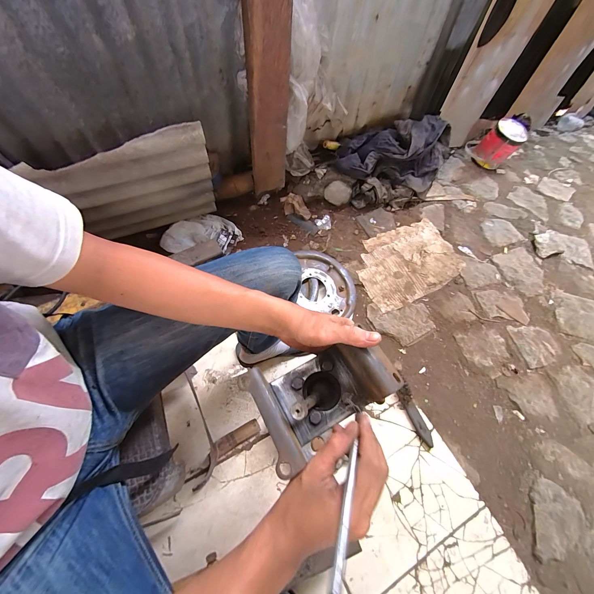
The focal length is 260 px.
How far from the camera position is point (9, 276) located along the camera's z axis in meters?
0.228

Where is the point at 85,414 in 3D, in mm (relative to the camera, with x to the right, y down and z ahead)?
(-248, 139, 310)

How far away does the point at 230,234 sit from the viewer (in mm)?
1010

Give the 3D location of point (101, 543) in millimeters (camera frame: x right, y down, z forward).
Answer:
(-221, 279, 298)

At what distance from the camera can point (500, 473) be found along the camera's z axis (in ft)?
2.328

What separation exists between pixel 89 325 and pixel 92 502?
0.729ft

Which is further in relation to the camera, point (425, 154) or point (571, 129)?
point (571, 129)

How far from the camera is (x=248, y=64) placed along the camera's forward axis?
68.9 cm

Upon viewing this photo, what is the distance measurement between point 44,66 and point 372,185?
38.90 inches

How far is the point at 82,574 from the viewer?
0.268 meters

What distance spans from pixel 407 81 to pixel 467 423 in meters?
1.234

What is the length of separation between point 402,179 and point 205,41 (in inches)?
31.65

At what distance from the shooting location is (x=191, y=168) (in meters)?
0.731

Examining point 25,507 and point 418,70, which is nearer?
point 25,507

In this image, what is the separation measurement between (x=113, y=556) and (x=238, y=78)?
3.311 feet

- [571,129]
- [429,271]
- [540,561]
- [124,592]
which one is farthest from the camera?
[571,129]

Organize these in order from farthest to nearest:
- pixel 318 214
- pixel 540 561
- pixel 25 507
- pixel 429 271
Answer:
pixel 318 214 > pixel 429 271 > pixel 540 561 > pixel 25 507

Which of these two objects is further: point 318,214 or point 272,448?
point 318,214

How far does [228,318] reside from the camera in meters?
0.325

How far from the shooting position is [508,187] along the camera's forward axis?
1.272m

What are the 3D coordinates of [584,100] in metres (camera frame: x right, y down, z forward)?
(1.751, -1.199, 1.606)

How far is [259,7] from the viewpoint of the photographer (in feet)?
1.910

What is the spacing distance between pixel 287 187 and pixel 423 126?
579 mm
